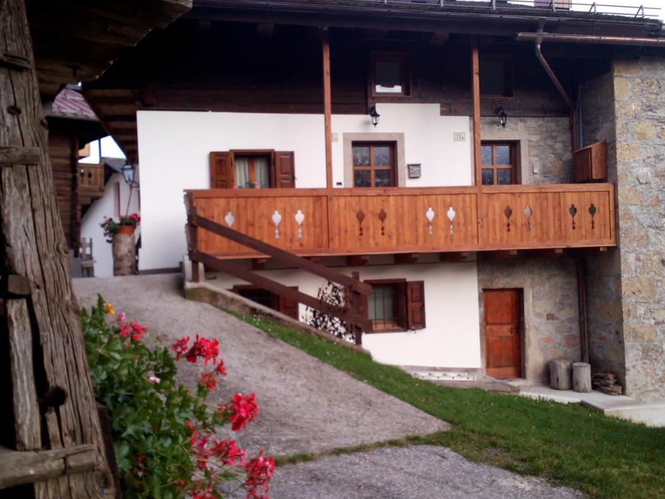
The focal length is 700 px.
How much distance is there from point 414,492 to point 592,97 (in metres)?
11.0

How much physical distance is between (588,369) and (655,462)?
22.8 feet

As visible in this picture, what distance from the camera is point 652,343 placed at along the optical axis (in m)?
13.6

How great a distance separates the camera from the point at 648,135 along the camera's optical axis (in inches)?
542

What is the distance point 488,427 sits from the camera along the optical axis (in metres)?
7.92

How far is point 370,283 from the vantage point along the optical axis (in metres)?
13.6

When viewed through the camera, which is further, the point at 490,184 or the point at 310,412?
the point at 490,184

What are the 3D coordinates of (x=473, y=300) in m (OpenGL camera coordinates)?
(2.83, -1.03, -14.04)

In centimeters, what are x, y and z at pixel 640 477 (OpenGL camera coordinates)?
(280, -207, -640)

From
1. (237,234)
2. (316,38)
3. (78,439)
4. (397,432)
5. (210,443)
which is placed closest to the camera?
(78,439)

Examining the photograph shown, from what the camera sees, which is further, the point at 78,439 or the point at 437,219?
the point at 437,219

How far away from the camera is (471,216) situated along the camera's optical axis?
12711 millimetres

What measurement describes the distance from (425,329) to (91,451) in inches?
482

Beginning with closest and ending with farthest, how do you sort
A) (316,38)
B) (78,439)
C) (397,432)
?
(78,439), (397,432), (316,38)

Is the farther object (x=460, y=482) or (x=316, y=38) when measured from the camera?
(x=316, y=38)

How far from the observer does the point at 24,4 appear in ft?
7.46

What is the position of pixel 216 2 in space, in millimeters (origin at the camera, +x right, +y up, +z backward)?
(-1944, 4127, -11655)

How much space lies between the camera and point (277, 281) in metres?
12.9

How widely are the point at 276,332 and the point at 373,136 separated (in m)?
5.39

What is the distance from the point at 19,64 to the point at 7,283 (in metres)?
0.74

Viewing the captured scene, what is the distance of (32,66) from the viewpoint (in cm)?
218

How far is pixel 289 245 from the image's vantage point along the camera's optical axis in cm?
1193

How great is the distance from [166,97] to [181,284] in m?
3.72
